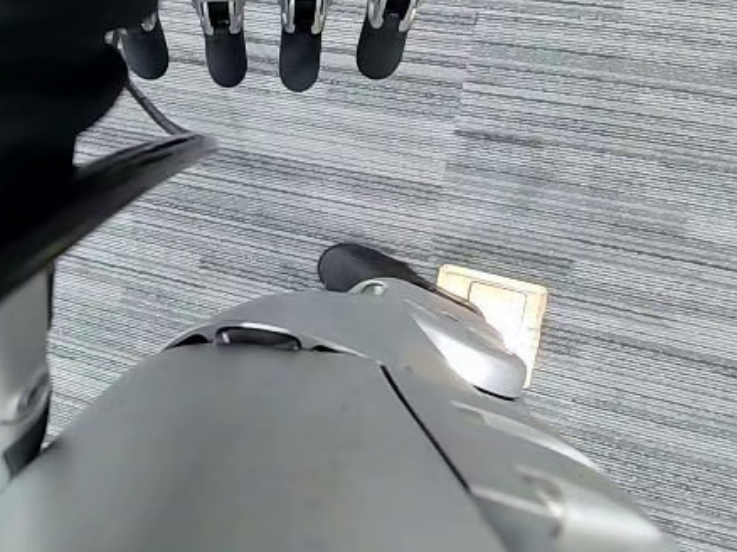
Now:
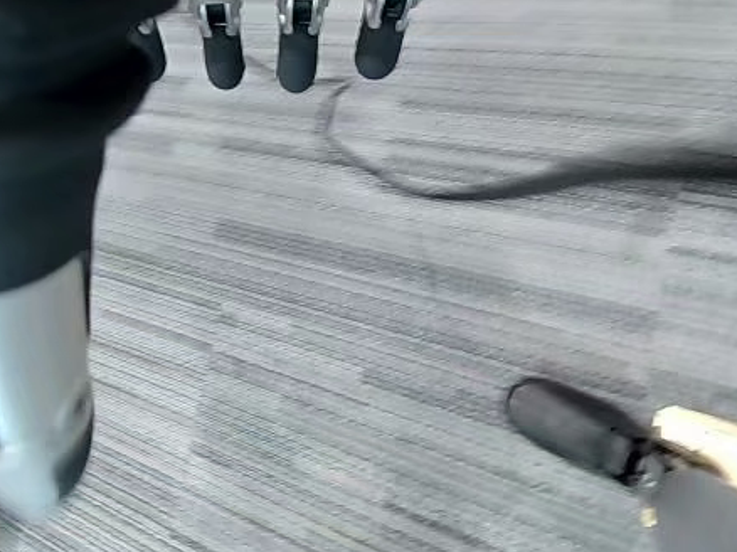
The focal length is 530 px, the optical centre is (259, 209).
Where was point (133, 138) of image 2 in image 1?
out of view
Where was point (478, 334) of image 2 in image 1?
[299, 215]
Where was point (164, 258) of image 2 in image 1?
hidden
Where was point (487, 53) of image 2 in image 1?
out of view
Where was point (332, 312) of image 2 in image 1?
[171, 205]
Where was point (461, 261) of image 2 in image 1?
[286, 151]
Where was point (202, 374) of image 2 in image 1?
hidden
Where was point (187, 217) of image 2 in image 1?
hidden
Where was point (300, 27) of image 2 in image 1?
on the gripper
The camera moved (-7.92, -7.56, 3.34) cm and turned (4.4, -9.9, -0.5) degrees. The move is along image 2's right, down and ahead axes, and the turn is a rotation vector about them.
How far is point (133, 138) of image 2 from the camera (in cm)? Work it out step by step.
Match in image 1: out of view, so can't triangulate
Depth by eye: about 77.5 cm
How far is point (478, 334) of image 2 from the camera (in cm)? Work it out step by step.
Match in image 1: (299, 215)
Lens distortion: small
Corrected for the turn = (299, 215) rotated by (-4.4, 9.9, 0.5) degrees = (393, 257)
Disparity in x = 393 - 478 = -85 px
Pixels from centre = 393 - 259 = 134 px
Depth = (focal length * move right - pixels from centre * move ahead) / disparity = (530 * (-7.92) - 134 * 3.34) / (-85) = (-4197.6 - 447.56) / (-85) = -4645.16 / (-85) = 54.6 cm
